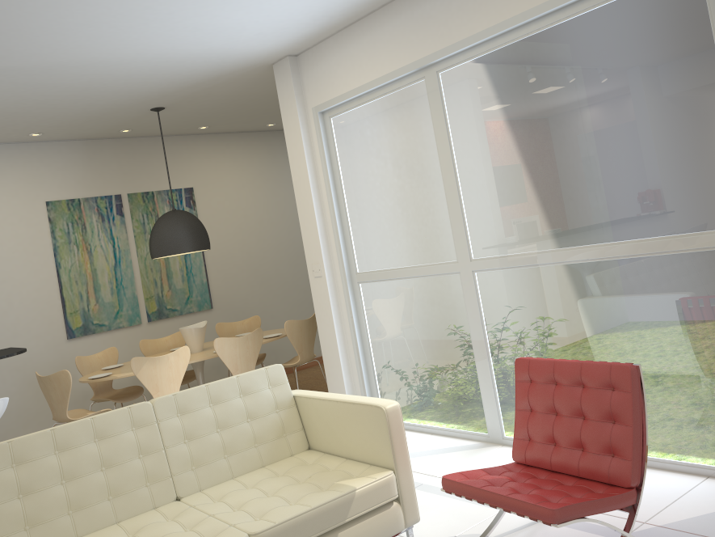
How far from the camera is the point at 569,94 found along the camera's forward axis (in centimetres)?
411

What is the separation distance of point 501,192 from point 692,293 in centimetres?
134

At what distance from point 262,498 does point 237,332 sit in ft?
16.0

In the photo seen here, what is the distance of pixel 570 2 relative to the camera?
3939 millimetres

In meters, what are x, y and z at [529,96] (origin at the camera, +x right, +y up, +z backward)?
(1.06, 1.05, -4.32)

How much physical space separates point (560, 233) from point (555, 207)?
6.3 inches

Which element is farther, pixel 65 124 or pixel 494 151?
pixel 65 124

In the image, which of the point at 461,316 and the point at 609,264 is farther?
the point at 461,316

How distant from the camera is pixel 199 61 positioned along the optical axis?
5.71m

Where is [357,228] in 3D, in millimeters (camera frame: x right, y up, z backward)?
(0, 330, -5858)

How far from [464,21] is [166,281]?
519cm

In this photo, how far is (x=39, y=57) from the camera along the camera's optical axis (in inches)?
195

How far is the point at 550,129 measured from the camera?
425cm

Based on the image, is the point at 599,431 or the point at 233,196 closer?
the point at 599,431

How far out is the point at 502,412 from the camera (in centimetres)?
494

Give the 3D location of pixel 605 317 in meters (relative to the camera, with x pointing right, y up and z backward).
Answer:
(1.44, -0.28, -4.19)

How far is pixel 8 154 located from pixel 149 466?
5.25 m

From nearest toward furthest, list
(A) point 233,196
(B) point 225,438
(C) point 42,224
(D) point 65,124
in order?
(B) point 225,438 → (D) point 65,124 → (C) point 42,224 → (A) point 233,196

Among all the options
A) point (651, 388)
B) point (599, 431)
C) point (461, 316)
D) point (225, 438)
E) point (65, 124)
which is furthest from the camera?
point (65, 124)

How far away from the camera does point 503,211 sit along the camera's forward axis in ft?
15.2

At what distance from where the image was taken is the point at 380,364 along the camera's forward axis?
5.90 m

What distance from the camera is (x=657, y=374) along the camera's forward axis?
13.1 feet

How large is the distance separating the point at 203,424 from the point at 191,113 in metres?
4.70
